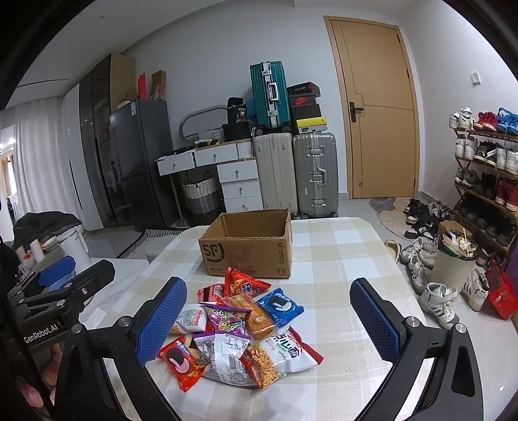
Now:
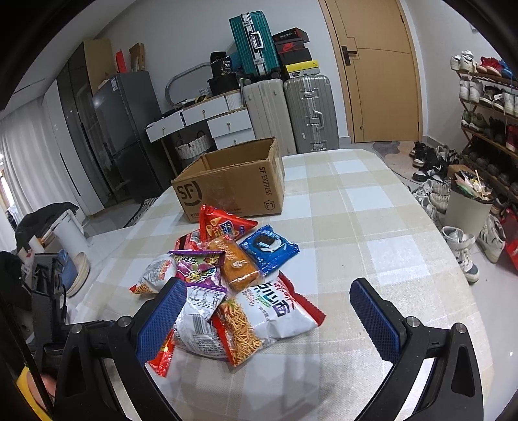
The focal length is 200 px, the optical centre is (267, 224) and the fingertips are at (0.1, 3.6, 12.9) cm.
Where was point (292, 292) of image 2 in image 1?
[300, 342]
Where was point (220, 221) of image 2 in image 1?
[242, 282]
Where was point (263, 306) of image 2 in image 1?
[281, 351]
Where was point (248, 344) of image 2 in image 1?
[270, 375]
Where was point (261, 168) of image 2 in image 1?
[279, 243]
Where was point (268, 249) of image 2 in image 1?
[281, 309]
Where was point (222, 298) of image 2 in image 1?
[248, 344]
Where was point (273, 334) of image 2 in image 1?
[287, 369]
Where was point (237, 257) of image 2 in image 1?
[257, 314]
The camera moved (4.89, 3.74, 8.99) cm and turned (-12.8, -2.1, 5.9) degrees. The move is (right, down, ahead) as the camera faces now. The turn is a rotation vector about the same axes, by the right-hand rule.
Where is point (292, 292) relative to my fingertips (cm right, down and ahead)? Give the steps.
In image 1: (300, 342)
Lens distortion: too large to triangulate
Depth by eye ≈ 21.3 cm
Right of the camera ≈ 2.7 cm
Down from the camera ≈ 7.5 cm
Offset = (right, down, depth) - fingertips = (2.7, 7.5, 21.3) - (0.1, 3.6, 12.9) = (2.6, 3.9, 8.4) cm
Would closing now pinch that exact spot? no
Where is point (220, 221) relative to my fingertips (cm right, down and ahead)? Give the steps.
In image 1: (242, 282)
Lens distortion: small
With the camera's turn undone = (242, 282) rotated by (12.8, 2.1, -5.9) degrees = (254, 238)
Shift in x = 254 - 220 = 34 px
Pixels from centre = 254 - 267 = -13 px
Depth = (focal length * move right - pixels from centre * move ahead) / shift = (200 * 4.89 - (-13) * 8.99) / 34 = (978 - (-116.87)) / 34 = 1094.87 / 34 = 32.2 cm
Right of the camera ≈ -7.8 cm
Down from the camera ≈ -0.6 cm
Offset = (right, down, depth) - fingertips = (-7.8, -0.6, 32.2) - (0.1, 3.6, 12.9) = (-7.9, -4.2, 19.3) cm
Would closing now pinch that exact spot? no
